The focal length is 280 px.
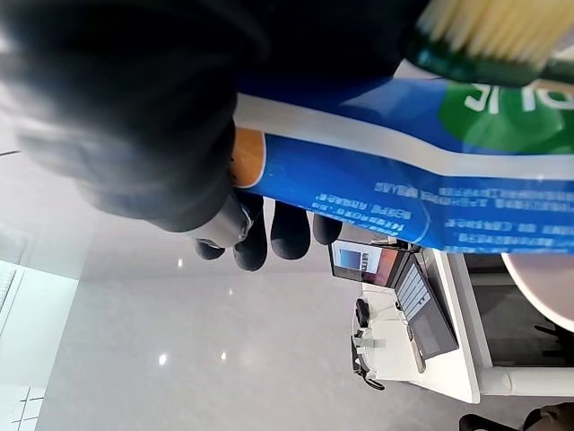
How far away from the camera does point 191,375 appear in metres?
1.317

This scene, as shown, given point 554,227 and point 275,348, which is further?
point 275,348

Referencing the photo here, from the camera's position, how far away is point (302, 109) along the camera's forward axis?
79 mm

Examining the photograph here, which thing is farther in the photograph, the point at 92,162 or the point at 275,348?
the point at 275,348

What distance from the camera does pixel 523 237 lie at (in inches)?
3.38

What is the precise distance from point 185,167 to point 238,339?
1.384 metres

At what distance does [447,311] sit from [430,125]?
0.671 meters

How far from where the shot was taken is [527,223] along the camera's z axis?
0.084 m

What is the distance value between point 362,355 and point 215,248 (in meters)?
1.062

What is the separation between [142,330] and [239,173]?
1567mm

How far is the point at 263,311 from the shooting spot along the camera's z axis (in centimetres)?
135.7

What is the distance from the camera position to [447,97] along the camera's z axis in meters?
0.080

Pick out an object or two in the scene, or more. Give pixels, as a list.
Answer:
- tube (404,192)
- green toothbrush (484,37)

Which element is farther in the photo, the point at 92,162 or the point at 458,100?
the point at 458,100

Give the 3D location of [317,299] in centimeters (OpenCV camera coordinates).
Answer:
(20.9, 33.5, 133.7)

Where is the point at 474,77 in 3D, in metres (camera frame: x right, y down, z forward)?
(0.059, -0.044, 0.083)

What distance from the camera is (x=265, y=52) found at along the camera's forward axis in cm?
7.2

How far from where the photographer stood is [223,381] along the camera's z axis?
1.288 metres
